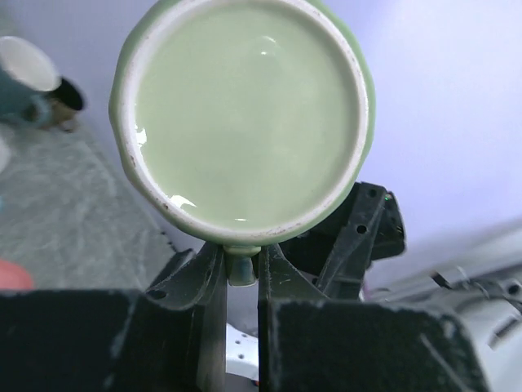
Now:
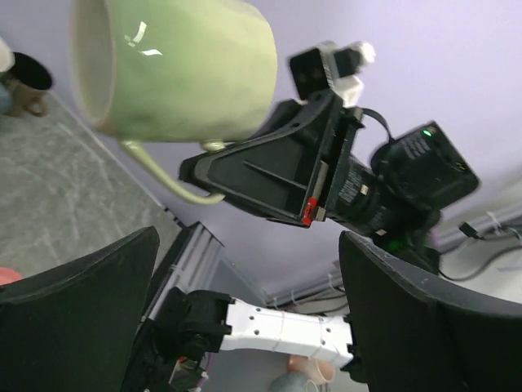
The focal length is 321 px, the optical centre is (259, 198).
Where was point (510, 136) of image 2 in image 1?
[478, 201]
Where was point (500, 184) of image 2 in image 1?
[469, 243]
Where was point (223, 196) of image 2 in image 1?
moved
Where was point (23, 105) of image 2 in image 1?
[55, 121]
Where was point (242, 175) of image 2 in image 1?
moved
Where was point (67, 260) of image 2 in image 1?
[69, 267]
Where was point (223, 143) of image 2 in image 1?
moved
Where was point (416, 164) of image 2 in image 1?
moved
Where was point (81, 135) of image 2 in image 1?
[98, 154]
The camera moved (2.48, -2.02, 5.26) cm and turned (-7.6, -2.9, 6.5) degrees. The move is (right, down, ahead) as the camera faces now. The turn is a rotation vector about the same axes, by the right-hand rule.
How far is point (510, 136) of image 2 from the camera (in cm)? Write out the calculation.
Match in image 1: (478, 201)
Lens distortion: small
Without the rotation = (478, 201) rotated by (7.6, 2.9, -6.5) degrees = (502, 130)
Shift in x = 502 - 510 = -8 px, too small to triangulate
Depth ≈ 59.7 cm
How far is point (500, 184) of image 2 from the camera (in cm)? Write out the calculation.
Match in image 1: (469, 243)
Lens distortion: small
Without the rotation = (469, 243) rotated by (7.6, 2.9, -6.5) degrees = (493, 175)
Shift in y = 175 - 184 = -9 px, too small to triangulate
Depth ≈ 64.7 cm
